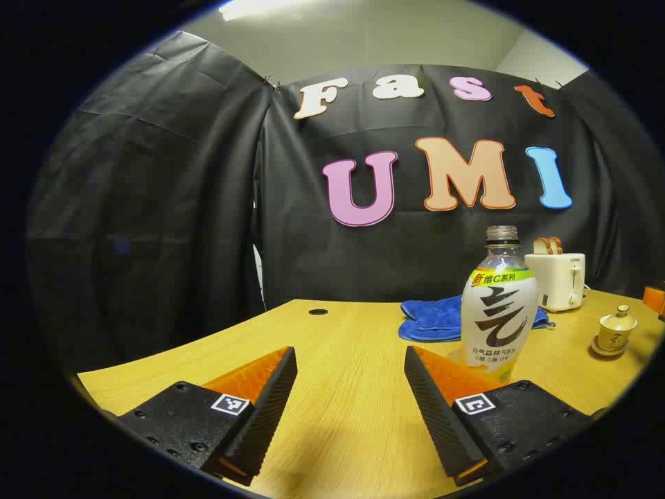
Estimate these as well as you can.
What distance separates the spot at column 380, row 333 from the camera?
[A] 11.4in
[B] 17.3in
[B] 17.3in

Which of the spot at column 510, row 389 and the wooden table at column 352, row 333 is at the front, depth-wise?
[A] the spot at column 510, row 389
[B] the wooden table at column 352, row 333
[A] the spot at column 510, row 389

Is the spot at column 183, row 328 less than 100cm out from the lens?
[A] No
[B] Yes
[B] Yes

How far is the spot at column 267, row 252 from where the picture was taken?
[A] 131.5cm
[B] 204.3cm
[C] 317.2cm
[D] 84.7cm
[D] 84.7cm

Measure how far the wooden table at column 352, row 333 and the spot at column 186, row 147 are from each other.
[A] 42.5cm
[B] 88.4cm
[B] 88.4cm

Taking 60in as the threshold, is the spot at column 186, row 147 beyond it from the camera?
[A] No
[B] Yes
[A] No

